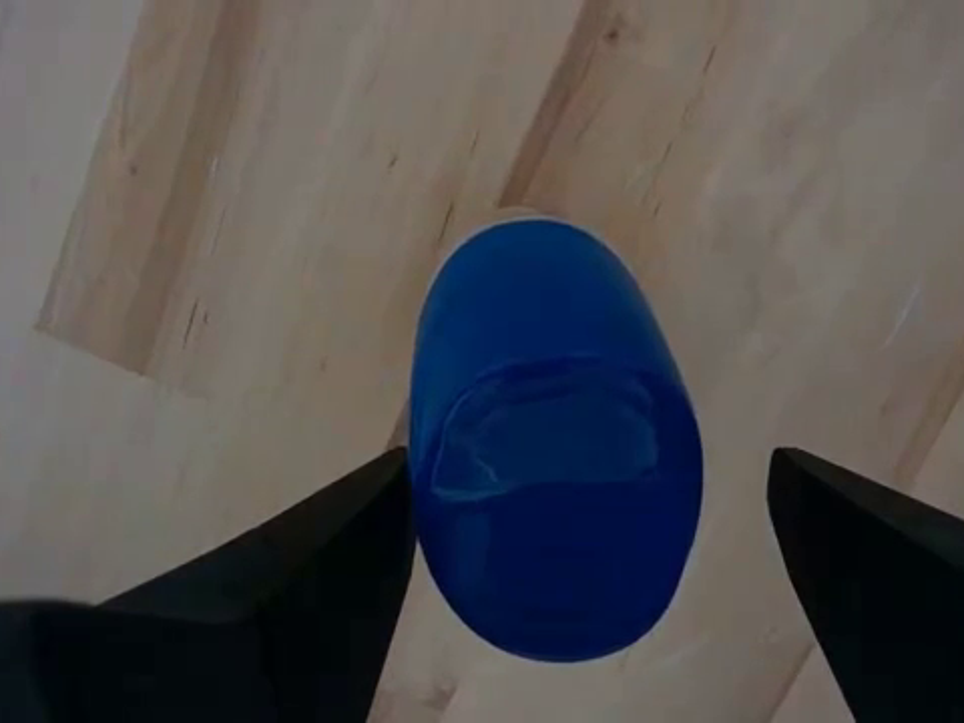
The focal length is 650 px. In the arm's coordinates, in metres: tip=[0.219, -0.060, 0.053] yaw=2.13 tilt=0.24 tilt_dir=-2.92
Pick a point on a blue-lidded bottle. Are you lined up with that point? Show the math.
Blue-lidded bottle: at (555, 440)
Where the gripper would land: (604, 481)
Gap right in the image ≈ -0.010 m
Gap up in the image ≈ 0.012 m
Image right, in the arm's axes = (cos(yaw), sin(yaw)) = (cos(2.13), sin(2.13)) = (-0.531, 0.848)
Image up, in the arm's axes = (-sin(yaw), cos(yaw)) = (-0.848, -0.531)
Move = gap right × image right + gap up × image up = -0.010 × (-0.531, 0.848) + 0.012 × (-0.848, -0.531) = (-0.005, -0.015) m
Goal = tip + move = (0.219, -0.060) + (-0.005, -0.015) = (0.214, -0.075) m
Distance to move = √((-0.005)² + (-0.015)²) = 0.016 m
Lined up (within 0.02 m)? 0.016 < 0.02, so yes
